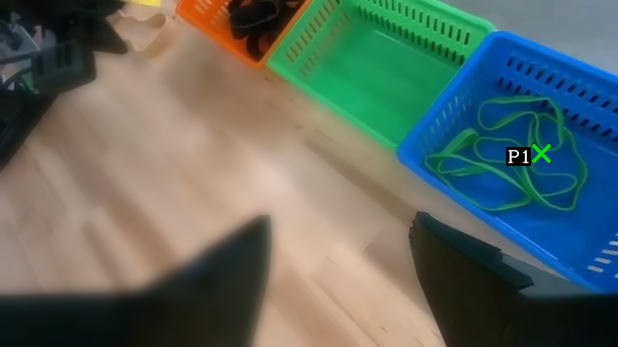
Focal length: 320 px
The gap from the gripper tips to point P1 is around 8 inches.
